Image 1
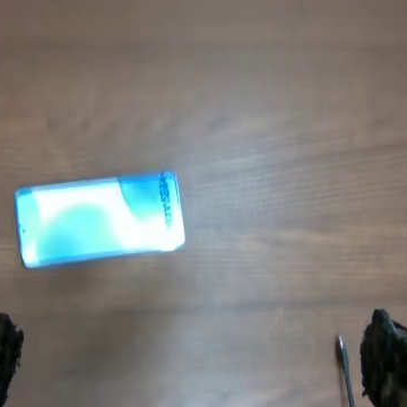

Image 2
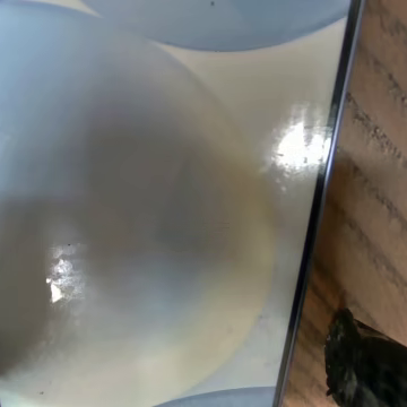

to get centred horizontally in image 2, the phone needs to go right.
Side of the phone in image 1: left.
